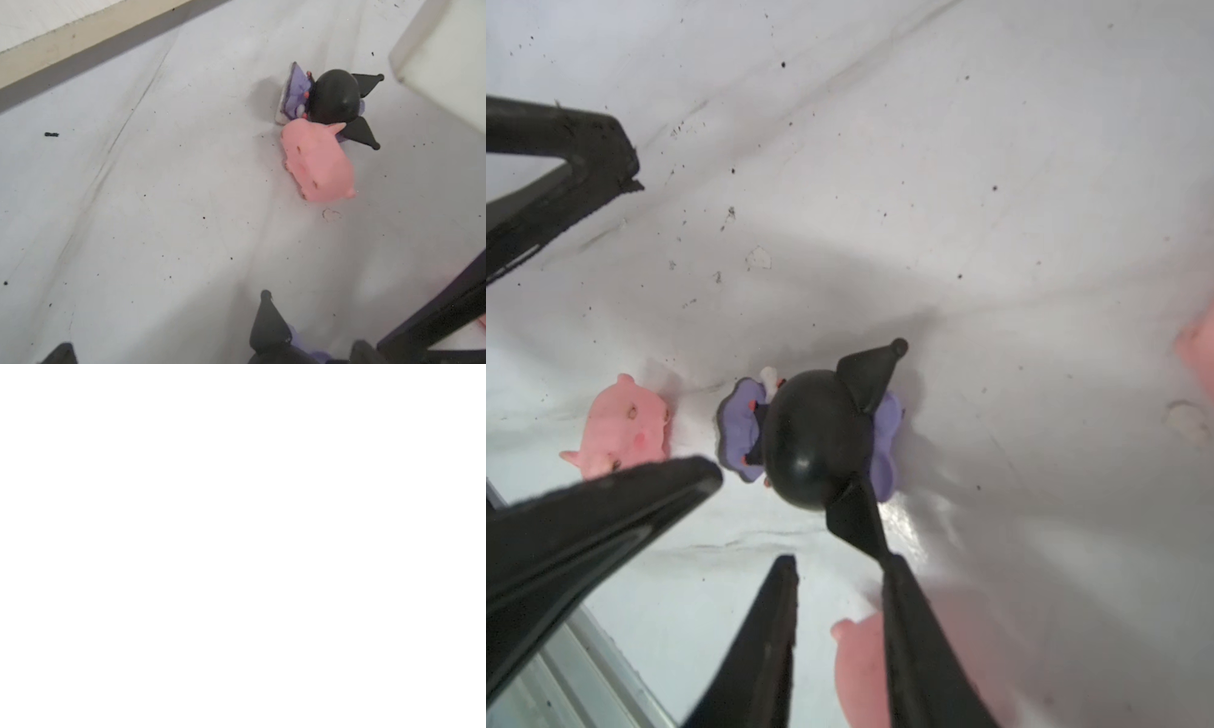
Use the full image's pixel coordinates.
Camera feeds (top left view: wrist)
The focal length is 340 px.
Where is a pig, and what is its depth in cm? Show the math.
Pixel: (315, 161)
Endpoints: (285, 166), (345, 153)
Apparent size = sqrt((345 - 285)^2 + (166 - 153)^2) = 61 px
Real size ≈ 3.2 cm
Depth = focal length * real size / apparent size = 340 * 3.2 / 61 = 17.8 cm
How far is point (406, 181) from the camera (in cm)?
20.9
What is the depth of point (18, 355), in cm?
14.8
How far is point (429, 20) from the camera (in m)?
0.070
